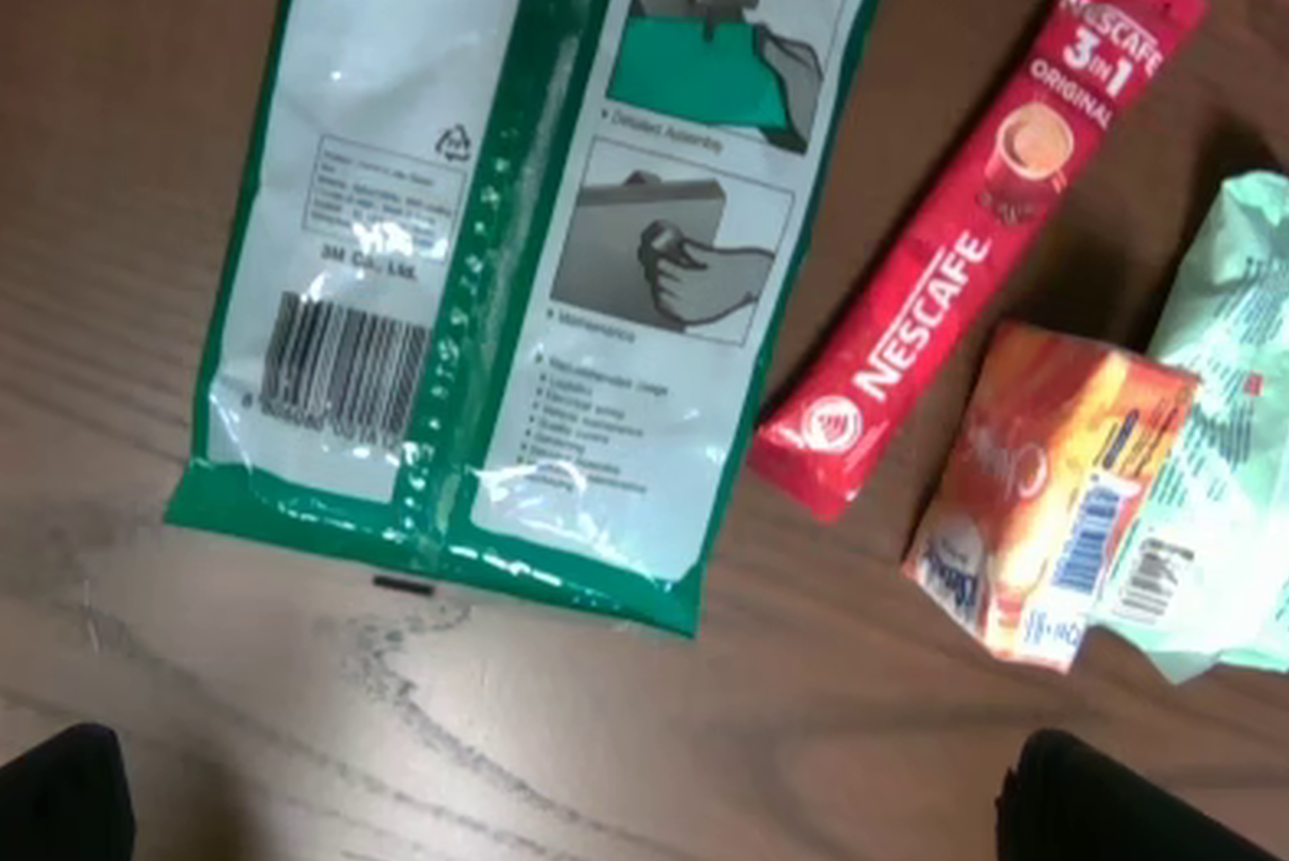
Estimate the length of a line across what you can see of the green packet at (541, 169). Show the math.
Real size ≈ 13.0 cm
Opposite edges: (261, 109), (805, 226)
Size in the image = √((805 - 261)² + (226 - 109)²) = 556 px
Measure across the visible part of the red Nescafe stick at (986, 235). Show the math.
Real size ≈ 2.7 cm
Opposite edges: (931, 195), (1018, 258)
Size in the image = √((1018 - 931)² + (258 - 195)²) = 107 px
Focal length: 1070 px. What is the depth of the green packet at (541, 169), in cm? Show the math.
Depth = focal length · real size / size in the image = 1070 · 13.0 / 556 = 25.0 cm
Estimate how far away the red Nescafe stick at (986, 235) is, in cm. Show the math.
Depth = focal length · real size / size in the image = 1070 · 2.7 / 107 = 27.0 cm
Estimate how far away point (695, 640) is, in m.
0.293
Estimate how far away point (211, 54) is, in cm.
25.0
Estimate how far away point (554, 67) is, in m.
0.241
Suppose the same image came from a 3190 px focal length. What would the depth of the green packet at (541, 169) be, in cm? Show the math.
Depth = focal length · real size / size in the image = 3190 · 13.0 / 556 = 74.6 cm
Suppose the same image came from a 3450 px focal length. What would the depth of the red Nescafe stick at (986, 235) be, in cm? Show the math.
Depth = focal length · real size / size in the image = 3450 · 2.7 / 107 = 87.1 cm
